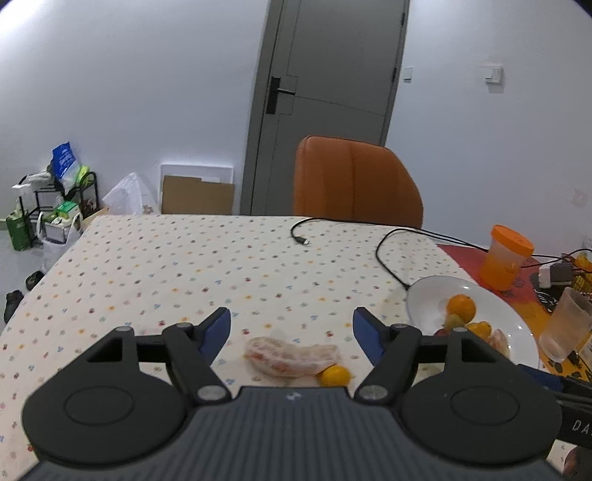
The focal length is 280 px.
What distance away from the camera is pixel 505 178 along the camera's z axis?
802 millimetres

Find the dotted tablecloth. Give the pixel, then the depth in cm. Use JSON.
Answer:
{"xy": [184, 266], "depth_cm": 35.1}

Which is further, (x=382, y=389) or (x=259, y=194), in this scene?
(x=259, y=194)

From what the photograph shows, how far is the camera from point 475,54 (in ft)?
2.675

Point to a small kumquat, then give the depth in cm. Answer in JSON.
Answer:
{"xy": [335, 375], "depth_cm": 22.0}

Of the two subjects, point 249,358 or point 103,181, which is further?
point 103,181

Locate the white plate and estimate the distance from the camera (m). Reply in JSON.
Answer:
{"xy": [425, 296], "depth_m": 0.332}

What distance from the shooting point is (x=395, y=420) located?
49mm

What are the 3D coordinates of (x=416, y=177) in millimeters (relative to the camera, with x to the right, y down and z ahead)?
(680, -391, 1388)

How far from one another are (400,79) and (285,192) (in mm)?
1097

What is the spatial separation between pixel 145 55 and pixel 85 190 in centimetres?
91.8

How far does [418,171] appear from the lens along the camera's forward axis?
137.4cm

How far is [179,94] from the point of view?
4.369 ft

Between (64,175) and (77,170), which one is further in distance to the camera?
(77,170)

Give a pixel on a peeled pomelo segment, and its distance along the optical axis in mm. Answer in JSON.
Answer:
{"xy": [292, 357], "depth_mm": 231}

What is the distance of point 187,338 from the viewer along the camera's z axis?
89 mm

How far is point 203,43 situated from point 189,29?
13.7cm

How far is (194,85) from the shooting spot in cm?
132.5

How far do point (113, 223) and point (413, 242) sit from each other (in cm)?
59.2

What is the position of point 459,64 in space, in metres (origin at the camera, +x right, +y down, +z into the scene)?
(0.807, -0.889, 0.933)

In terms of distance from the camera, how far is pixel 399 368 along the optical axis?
7.1 centimetres
